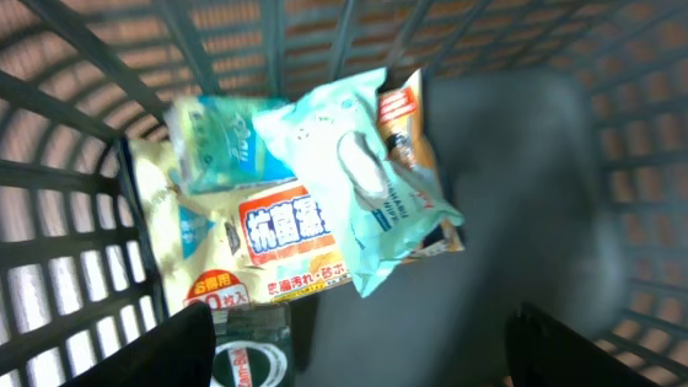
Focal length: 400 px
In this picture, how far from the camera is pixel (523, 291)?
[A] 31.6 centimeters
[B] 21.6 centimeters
[A]
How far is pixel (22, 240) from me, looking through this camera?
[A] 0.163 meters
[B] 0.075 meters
[A]
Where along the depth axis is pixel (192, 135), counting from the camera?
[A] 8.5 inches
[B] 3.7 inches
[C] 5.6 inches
[A]
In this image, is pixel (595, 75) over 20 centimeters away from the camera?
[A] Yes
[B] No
[A]
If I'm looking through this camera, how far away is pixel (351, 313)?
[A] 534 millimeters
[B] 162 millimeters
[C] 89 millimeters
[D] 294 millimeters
[D]
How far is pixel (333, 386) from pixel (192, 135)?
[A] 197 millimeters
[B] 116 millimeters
[A]
